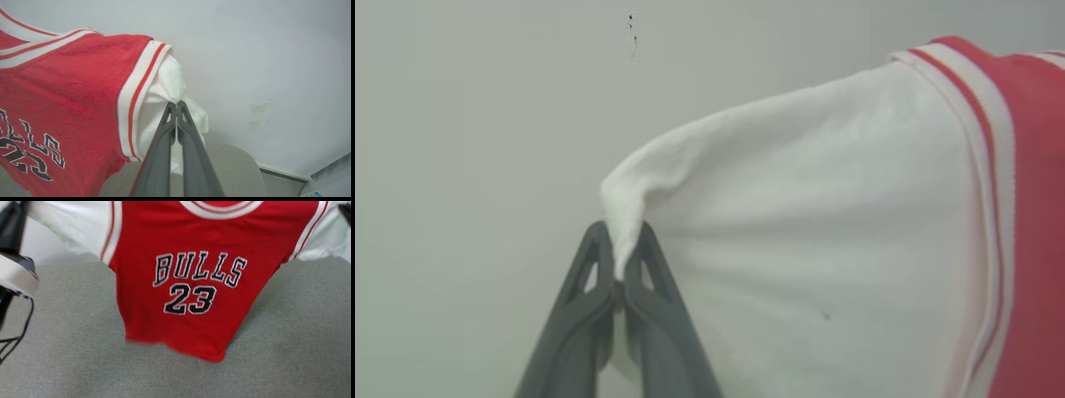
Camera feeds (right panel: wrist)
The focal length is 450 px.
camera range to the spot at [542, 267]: 55.6 cm
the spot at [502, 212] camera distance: 52.8 cm
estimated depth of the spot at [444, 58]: 47.6 cm
